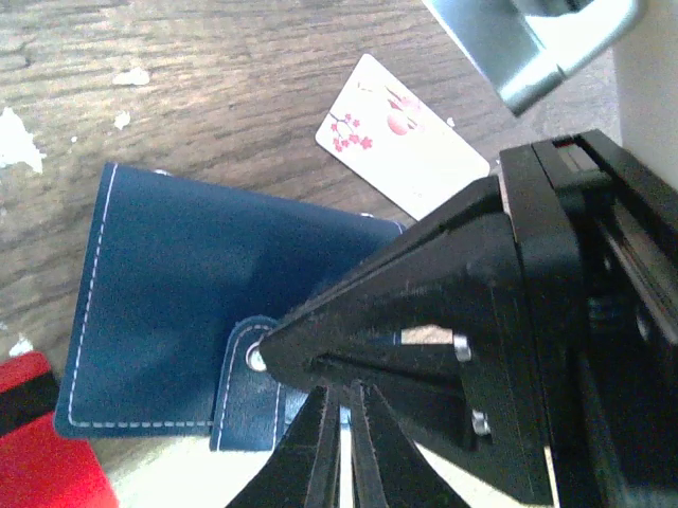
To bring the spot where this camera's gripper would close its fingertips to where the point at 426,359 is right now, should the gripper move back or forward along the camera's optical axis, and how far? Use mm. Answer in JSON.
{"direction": "forward", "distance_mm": 25}

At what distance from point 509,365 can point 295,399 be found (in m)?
0.081

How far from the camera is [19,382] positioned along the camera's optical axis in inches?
4.44

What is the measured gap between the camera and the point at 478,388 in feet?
0.278

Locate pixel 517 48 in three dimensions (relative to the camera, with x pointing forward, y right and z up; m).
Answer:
(0.061, 0.026, 0.031)

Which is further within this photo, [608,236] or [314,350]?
[314,350]

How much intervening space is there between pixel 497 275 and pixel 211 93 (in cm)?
12.4

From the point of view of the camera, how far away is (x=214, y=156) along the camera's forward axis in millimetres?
147

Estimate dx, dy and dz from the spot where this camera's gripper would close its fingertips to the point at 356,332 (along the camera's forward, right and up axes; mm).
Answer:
(3, 2, 17)

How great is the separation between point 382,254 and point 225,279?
54 millimetres

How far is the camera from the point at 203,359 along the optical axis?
12.8 centimetres

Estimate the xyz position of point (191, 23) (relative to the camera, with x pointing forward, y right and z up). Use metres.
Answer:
(0.149, -0.055, 0.085)

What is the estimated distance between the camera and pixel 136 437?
11.9cm

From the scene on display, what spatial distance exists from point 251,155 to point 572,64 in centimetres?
11.6

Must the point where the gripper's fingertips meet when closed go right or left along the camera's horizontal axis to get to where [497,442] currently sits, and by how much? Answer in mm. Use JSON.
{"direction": "right", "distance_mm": 33}

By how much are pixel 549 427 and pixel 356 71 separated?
15.7 cm

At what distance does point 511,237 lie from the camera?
76mm

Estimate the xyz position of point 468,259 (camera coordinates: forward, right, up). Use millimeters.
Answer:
(77, 23, 0)

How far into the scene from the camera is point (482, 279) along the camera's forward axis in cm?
7.3

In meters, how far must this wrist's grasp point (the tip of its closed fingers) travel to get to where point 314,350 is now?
0.022

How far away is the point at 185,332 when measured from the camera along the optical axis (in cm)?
12.6

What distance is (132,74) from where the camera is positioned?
0.137m

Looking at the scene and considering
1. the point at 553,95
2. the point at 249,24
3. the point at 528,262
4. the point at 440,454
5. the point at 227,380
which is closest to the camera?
the point at 528,262

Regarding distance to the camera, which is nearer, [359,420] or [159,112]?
[359,420]

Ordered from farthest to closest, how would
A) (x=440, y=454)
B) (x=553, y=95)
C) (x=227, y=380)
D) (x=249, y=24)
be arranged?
(x=553, y=95)
(x=249, y=24)
(x=227, y=380)
(x=440, y=454)

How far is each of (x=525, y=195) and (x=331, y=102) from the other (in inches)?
4.33

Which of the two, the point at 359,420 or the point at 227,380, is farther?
the point at 227,380
